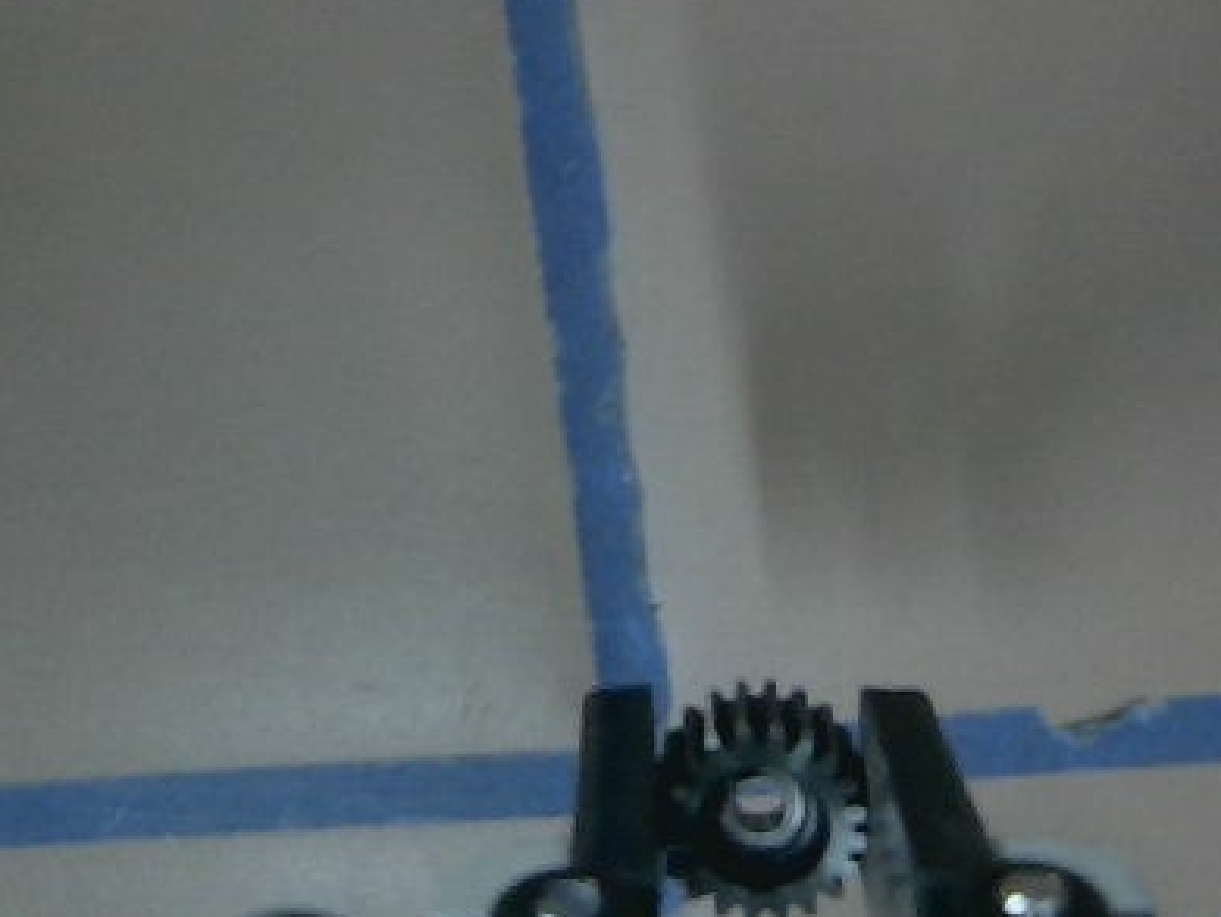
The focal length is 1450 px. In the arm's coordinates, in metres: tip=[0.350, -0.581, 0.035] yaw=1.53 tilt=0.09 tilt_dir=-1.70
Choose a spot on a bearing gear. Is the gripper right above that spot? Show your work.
Bearing gear: at (762, 787)
Where the gripper would land: (756, 783)
Offset right in the image ≈ 0.001 m
Offset up in the image ≈ 0.001 m
Image right, in the arm's axes = (cos(yaw), sin(yaw)) = (cos(1.53), sin(1.53)) = (0.041, 0.999)
Image up, in the arm's axes = (-sin(yaw), cos(yaw)) = (-0.999, 0.041)
Move = offset right × image right + offset up × image up = 0.001 × (0.041, 0.999) + 0.001 × (-0.999, 0.041) = (-0.001, 0.001) m
Goal = tip + move = (0.350, -0.581) + (-0.001, 0.001) = (0.349, -0.580) m
Length of the move = √((-0.001)² + 0.001²) = 0.001 m
Lined up (within 0.02 m)? 0.001 < 0.02, so yes
